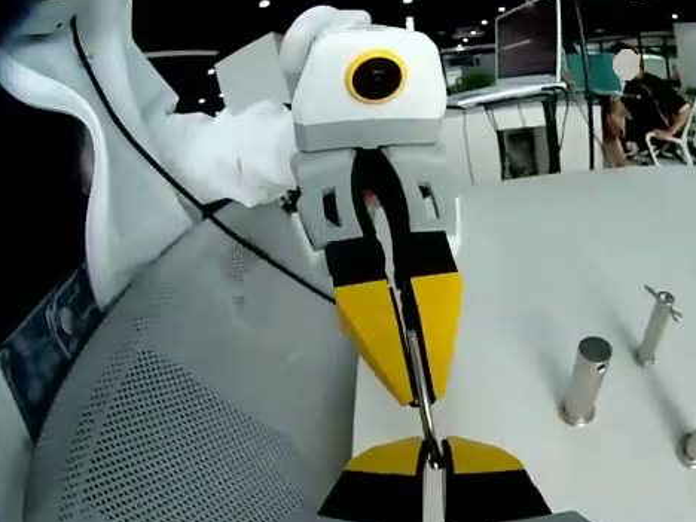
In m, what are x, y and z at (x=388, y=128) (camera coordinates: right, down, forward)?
(0.017, -0.066, 0.146)

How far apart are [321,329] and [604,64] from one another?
194.7cm

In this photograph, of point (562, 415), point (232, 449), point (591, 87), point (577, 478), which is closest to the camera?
point (577, 478)

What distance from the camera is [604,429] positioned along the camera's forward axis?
0.124 meters

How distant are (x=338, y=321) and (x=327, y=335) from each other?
0.019 m

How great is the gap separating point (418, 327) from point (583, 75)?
198.2 cm

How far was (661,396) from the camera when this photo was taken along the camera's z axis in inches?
4.55

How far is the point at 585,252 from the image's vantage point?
10.84 inches

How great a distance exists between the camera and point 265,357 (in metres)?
0.247

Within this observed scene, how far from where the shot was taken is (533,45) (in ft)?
1.731

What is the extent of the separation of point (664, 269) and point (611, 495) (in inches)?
9.89

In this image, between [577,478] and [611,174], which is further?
[611,174]

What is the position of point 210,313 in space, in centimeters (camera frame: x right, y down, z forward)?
(-11.0, 3.7, 23.0)

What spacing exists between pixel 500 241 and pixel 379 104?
0.278 m

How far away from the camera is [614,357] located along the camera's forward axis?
0.526 ft

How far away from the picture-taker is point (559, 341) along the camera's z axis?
197mm

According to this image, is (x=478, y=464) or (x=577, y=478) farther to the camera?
(x=577, y=478)

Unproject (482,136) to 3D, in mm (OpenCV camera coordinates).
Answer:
(812, -828, 1784)

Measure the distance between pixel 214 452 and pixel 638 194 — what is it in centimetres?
63.6

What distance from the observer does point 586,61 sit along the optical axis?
1109 millimetres

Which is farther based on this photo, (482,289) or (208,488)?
(482,289)

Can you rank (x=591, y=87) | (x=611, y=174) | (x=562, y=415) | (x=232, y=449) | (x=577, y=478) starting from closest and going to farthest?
(x=577, y=478)
(x=562, y=415)
(x=232, y=449)
(x=611, y=174)
(x=591, y=87)

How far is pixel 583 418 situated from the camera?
134 millimetres
